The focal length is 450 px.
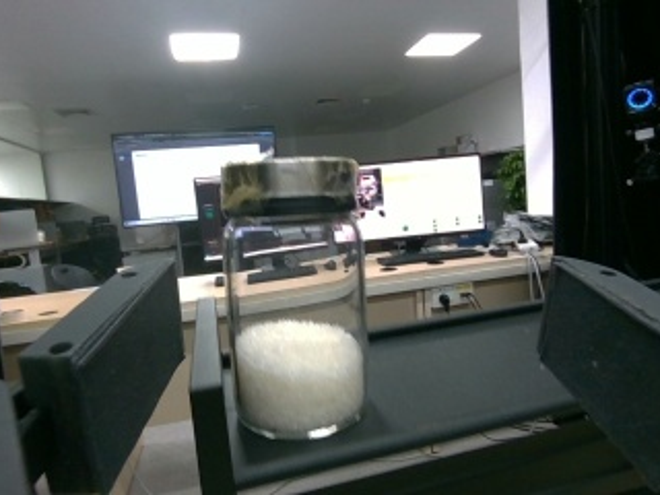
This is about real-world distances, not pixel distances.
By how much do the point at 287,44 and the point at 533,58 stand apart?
2.27 m

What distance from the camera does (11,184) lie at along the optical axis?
196.17 inches

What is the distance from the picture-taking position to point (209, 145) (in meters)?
4.28

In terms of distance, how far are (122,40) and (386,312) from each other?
336.5cm

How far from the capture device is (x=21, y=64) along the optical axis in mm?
3731

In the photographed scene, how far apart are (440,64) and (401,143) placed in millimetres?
1932

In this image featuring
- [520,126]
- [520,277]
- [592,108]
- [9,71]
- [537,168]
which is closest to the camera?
[592,108]

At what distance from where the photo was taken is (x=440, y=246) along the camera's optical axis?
189.6cm

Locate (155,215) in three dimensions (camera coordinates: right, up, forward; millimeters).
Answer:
(-1644, 301, 4183)

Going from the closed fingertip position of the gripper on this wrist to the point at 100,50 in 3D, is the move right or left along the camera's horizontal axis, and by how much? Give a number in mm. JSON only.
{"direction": "left", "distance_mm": 1923}

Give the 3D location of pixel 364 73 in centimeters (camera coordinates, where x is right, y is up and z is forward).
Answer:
(35.8, 184.4, 472.3)

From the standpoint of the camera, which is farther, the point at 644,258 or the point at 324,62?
the point at 324,62

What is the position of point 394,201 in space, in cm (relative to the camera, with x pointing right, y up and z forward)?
(25.8, 18.5, 179.1)

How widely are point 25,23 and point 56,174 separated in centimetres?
273.8

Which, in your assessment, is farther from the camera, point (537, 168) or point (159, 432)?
point (537, 168)

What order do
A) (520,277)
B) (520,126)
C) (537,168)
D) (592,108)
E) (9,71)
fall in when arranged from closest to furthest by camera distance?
1. (592,108)
2. (520,277)
3. (537,168)
4. (9,71)
5. (520,126)

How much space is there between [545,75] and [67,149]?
5.45 metres

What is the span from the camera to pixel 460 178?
1789mm

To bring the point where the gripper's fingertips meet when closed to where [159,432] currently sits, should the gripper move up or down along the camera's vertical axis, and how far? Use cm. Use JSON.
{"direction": "down", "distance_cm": 53.5}

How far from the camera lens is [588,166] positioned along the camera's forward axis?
4.068 ft

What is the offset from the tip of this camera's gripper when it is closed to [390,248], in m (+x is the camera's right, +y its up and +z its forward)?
(0.244, 0.002, 1.762)

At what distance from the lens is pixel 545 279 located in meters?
1.59

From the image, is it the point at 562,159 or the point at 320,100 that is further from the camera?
the point at 320,100

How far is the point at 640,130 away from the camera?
114.4 centimetres

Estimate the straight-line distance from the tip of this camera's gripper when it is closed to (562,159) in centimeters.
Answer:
134.0

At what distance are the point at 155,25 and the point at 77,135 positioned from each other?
265.8 centimetres

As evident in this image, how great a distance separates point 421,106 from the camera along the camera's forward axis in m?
5.89
